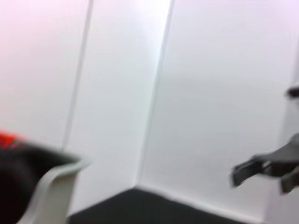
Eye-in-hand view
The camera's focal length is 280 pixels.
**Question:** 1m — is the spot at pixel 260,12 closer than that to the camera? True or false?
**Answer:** true

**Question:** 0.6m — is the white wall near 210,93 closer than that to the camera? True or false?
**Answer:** false

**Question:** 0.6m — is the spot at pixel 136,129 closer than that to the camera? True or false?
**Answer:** false

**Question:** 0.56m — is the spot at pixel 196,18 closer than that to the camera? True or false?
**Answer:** false

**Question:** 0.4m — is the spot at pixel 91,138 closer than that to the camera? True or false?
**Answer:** false

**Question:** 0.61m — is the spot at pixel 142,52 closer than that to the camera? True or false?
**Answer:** false

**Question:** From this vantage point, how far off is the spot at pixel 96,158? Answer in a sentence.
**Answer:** The spot at pixel 96,158 appears at a camera distance of 0.710m.

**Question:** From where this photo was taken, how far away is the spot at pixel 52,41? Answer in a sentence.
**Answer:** Measured from the camera, the spot at pixel 52,41 is 0.494m away.

